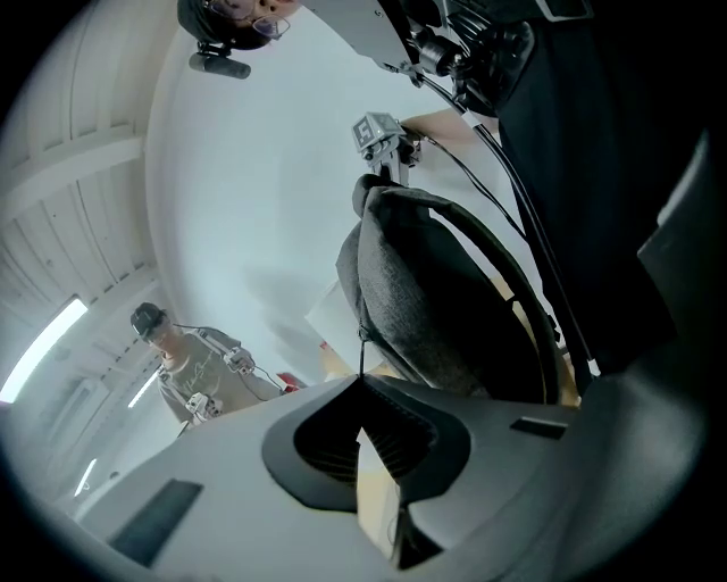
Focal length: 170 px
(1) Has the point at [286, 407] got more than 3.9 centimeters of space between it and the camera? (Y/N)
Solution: Y
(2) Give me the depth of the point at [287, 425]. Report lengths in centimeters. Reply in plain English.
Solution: Judging by eye, the point at [287, 425] is 5.2 centimeters from the camera.
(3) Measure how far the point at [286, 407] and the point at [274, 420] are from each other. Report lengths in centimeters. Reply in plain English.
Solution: The point at [274, 420] lies at a distance from the point at [286, 407] of about 1.0 centimeters.
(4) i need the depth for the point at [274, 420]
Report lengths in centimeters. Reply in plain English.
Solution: From where the picture was taken, the point at [274, 420] is about 5.4 centimeters away.
